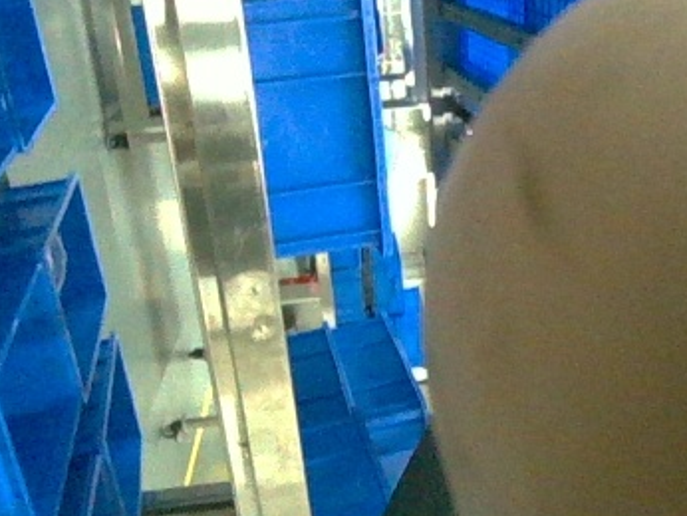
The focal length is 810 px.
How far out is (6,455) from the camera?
121.7cm

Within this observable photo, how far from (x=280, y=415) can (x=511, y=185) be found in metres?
1.07

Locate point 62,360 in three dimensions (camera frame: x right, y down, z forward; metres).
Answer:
(-0.535, 0.198, 1.646)

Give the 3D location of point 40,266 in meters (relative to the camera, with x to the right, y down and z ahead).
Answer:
(-0.541, 0.015, 1.542)

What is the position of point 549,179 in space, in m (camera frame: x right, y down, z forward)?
(0.016, -0.006, 0.059)

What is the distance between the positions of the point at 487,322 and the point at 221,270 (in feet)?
3.15

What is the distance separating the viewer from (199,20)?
88.1 cm

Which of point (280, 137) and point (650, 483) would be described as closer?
point (650, 483)

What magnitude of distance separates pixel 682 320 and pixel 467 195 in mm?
23

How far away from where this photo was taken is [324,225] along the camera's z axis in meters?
1.04

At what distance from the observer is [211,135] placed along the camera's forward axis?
93.4cm

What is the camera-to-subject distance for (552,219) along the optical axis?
0.191 ft

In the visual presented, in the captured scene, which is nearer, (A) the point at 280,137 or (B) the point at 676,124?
(B) the point at 676,124

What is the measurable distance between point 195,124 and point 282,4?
0.17 m

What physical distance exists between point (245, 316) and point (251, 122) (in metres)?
0.26

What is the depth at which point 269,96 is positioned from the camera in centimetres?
96.4

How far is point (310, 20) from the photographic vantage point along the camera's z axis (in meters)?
0.93

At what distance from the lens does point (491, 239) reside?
0.06 m

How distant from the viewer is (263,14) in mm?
924

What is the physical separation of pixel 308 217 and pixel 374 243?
0.09 meters
